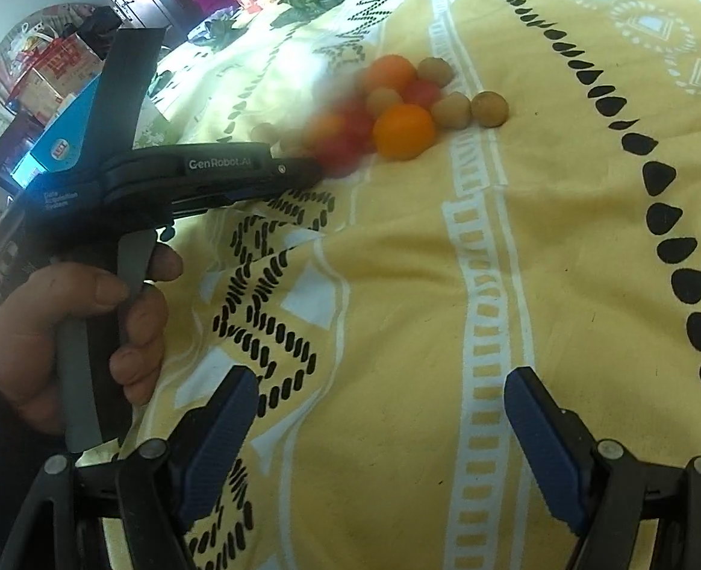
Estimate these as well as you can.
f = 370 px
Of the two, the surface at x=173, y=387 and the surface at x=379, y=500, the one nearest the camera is the surface at x=379, y=500.
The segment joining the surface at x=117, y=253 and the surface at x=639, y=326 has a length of 22 cm.
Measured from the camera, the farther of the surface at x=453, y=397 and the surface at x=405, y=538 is the surface at x=453, y=397.
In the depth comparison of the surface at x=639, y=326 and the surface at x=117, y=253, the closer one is the surface at x=639, y=326.
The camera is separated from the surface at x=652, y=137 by 12 cm.
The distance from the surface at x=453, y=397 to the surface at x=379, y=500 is 4 cm.
